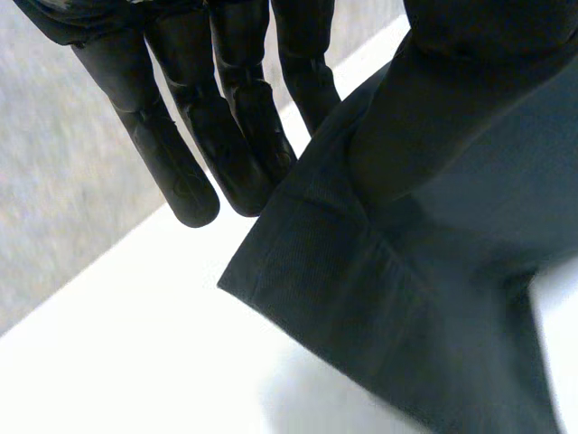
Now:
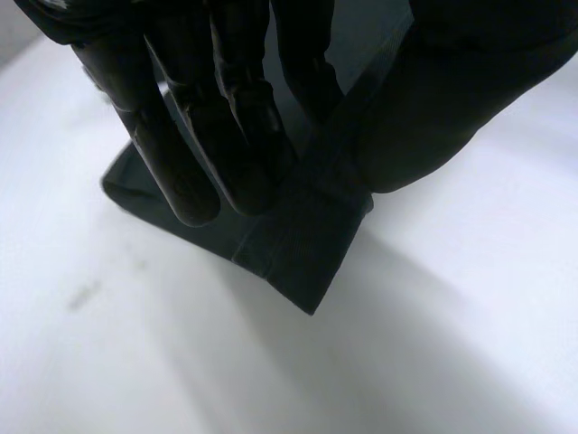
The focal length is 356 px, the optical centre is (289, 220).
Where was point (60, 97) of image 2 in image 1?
[161, 303]
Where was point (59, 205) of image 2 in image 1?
out of view
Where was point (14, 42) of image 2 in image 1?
[118, 229]
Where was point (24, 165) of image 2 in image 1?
[119, 398]
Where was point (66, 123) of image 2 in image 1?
[168, 343]
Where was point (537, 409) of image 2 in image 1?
out of view
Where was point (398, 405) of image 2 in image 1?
out of view
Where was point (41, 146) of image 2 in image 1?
[139, 373]
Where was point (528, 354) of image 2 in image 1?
out of view
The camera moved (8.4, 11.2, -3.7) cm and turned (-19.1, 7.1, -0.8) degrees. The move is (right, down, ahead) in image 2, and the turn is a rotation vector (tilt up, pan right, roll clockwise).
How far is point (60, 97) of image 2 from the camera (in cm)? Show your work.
In image 1: (161, 303)
Lens distortion: small
Without the rotation = (161, 303) rotated by (19.1, -7.1, 0.8) degrees = (111, 182)
Parallax in y = 182 - 97 = 85 px
Pixels from centre = 182 - 220 = -38 px
Depth = (focal length × move down - pixels from centre × move ahead) / parallax = (356 × 11.2 - (-38) × (-3.7)) / 85 = (3987.2 - 140.6) / 85 = 3846.6 / 85 = 45.3 cm
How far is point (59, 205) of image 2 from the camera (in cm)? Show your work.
In image 1: out of view, so can't triangulate
Depth by eye ≈ 31.6 cm
